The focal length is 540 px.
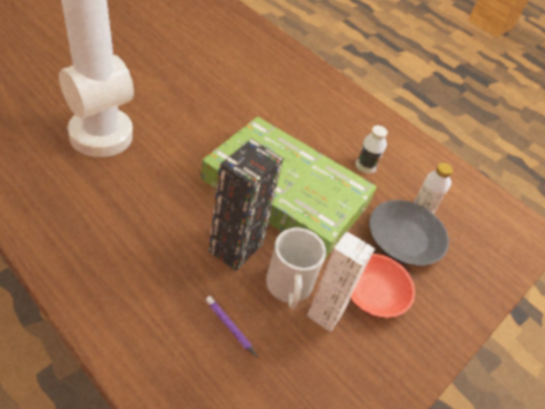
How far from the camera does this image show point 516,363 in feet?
5.507

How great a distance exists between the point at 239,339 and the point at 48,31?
36.90 inches

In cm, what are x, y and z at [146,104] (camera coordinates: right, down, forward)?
(-28.2, -22.5, 121.4)

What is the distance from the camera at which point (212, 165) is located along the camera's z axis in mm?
1046

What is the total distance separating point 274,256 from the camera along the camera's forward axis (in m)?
0.892

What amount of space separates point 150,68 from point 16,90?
0.991 feet

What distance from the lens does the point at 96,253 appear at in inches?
37.05

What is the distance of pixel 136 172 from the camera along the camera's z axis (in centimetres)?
107.7

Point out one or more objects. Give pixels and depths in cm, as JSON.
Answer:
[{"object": "bowl", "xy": [384, 287], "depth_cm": 98.4}, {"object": "plate", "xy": [409, 232], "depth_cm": 108.1}, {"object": "pen", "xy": [231, 325], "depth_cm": 88.0}, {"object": "box", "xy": [339, 280], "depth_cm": 81.7}]

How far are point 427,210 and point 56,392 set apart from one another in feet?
3.397

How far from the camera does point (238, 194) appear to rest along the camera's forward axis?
827 mm

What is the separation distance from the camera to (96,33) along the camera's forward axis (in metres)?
0.919

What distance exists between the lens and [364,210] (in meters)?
1.108

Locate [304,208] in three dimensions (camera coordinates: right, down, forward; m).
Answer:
(0.060, 0.007, 1.009)
